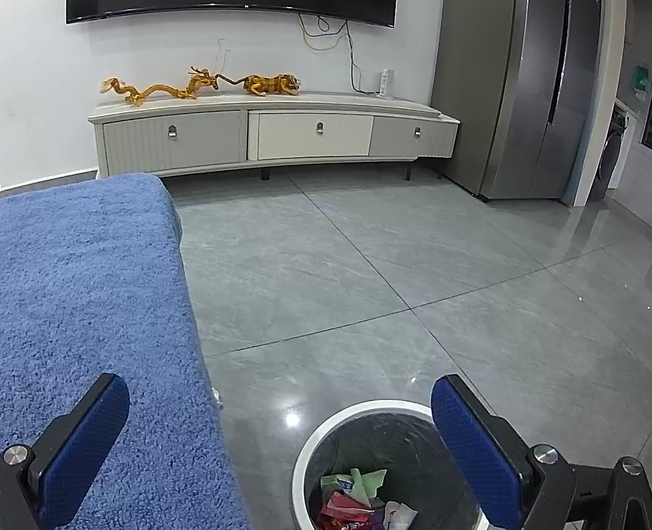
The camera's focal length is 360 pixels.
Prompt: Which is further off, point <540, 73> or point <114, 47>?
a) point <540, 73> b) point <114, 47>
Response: a

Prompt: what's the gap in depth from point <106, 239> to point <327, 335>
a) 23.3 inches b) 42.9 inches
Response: a

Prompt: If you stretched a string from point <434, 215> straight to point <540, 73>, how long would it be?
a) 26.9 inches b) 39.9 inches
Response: b

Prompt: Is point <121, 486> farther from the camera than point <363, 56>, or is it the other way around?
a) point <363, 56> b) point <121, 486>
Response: a

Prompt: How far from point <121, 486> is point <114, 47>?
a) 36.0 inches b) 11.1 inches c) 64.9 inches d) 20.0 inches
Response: c

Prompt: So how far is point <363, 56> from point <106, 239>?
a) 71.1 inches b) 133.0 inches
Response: a

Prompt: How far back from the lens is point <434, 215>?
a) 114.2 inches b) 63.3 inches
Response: b

